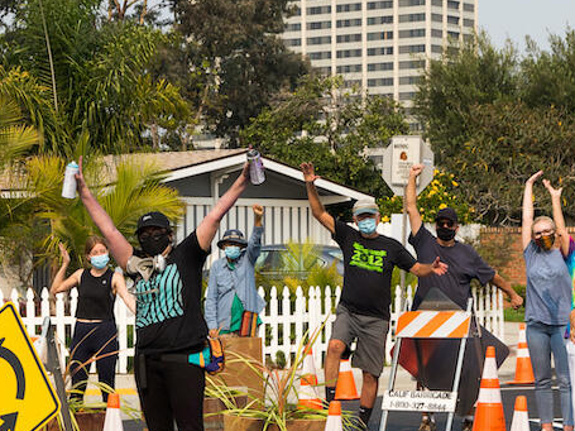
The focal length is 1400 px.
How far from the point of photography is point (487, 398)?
11.5 m

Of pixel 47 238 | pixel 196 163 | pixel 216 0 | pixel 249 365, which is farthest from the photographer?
pixel 216 0

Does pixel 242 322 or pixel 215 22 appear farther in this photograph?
pixel 215 22

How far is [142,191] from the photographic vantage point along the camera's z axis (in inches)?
857

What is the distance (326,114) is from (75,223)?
28.5 m

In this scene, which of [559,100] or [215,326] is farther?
[559,100]

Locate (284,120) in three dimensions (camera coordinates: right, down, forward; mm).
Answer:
(-89, -3269, 48263)

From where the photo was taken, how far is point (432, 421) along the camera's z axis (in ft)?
42.3

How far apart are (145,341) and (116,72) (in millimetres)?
19031

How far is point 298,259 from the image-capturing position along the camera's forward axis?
75.8 feet

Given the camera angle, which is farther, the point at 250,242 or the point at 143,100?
the point at 143,100

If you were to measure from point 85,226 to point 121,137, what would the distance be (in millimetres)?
7214

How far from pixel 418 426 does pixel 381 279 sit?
7.59 ft

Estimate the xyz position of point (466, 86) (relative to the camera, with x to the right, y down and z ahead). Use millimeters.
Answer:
(5844, -4198, 45653)

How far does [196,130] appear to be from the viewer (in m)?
57.5

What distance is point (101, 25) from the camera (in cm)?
2791

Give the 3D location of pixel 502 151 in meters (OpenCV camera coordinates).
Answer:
(6.32, -1.90, 41.26)

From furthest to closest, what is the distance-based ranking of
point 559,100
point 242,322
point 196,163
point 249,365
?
1. point 559,100
2. point 196,163
3. point 242,322
4. point 249,365

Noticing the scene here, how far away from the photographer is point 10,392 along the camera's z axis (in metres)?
8.51

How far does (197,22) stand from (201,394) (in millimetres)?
48201

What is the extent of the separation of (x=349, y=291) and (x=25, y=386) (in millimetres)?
3943

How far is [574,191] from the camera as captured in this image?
4258 centimetres

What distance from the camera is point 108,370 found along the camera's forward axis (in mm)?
13309
